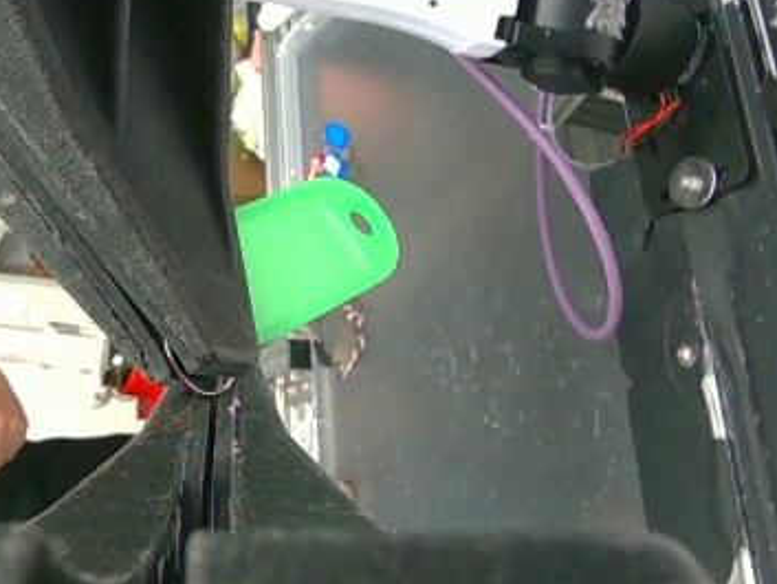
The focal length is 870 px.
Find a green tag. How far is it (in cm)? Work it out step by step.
Location: (315, 241)
Endpoints: (288, 190), (335, 306)
Span in the image = √((335 − 288)² + (306 − 190)²) = 125 px
True span ≈ 2.2 cm
Distance from the camera = focal length × true span ÷ span in the image = 870 × 2.2 ÷ 125 = 15.3 cm
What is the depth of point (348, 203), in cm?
15.2
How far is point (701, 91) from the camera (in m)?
0.506
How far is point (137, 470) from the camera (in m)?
0.093
